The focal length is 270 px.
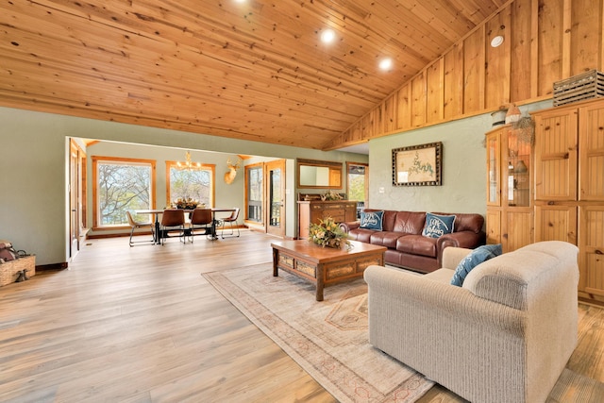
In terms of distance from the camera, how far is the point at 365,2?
3467mm

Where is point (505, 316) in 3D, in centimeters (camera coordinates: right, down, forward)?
(95, 54, 125)

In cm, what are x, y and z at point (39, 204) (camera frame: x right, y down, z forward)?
(-394, 4, 404)

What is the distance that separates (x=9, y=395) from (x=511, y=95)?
5.88 meters

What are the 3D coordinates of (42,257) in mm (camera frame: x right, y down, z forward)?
(-3895, 837, 4059)

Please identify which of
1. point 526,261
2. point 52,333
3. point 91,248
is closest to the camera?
point 526,261

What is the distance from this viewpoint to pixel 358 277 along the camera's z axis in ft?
10.3

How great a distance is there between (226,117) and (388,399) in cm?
497

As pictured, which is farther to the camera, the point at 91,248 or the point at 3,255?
the point at 91,248

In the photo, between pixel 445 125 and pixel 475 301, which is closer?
pixel 475 301

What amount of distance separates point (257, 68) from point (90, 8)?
6.61 feet

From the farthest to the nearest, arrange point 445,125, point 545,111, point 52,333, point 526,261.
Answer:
1. point 445,125
2. point 545,111
3. point 52,333
4. point 526,261

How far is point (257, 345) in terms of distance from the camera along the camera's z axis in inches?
80.6

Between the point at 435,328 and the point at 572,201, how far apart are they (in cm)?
256

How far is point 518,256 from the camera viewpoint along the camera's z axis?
4.73 feet

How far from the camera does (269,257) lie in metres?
4.94

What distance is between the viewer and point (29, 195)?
3984 mm

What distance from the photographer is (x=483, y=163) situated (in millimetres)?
4230

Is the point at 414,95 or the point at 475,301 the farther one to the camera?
the point at 414,95

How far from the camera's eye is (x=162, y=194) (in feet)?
26.4

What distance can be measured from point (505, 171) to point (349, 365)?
10.7 feet

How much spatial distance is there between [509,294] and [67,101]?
556cm

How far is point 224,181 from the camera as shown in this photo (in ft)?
29.7
